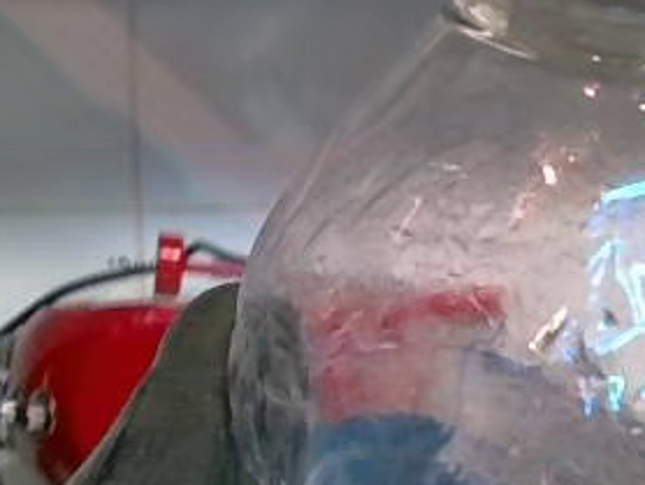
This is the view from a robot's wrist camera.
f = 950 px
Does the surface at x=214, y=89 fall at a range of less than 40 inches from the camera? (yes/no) Yes.
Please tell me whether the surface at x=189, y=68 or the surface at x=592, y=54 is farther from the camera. The surface at x=189, y=68.
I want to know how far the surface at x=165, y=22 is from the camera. 24.9 inches.
